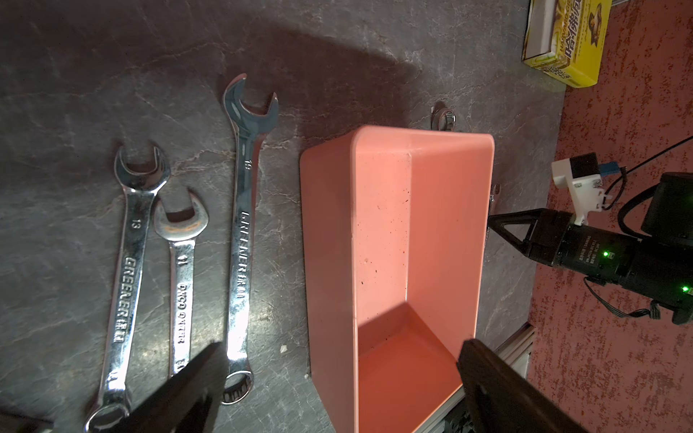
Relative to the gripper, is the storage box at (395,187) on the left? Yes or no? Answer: no
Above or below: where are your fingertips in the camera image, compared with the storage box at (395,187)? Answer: below
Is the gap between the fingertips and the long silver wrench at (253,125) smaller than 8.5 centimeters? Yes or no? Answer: no
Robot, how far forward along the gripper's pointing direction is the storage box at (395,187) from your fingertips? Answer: 18.7 centimeters
